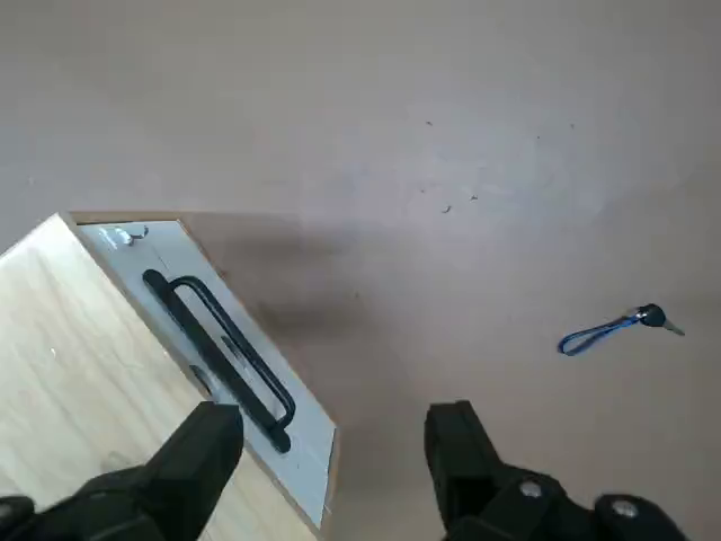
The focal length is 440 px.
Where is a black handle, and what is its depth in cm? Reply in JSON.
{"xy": [274, 427], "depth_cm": 39.8}
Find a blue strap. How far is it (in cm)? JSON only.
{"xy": [602, 331], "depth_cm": 54.4}
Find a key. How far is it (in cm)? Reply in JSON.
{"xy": [655, 318], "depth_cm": 53.7}
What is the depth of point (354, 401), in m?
0.564
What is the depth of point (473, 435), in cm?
11.7
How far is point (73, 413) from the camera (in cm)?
34.8
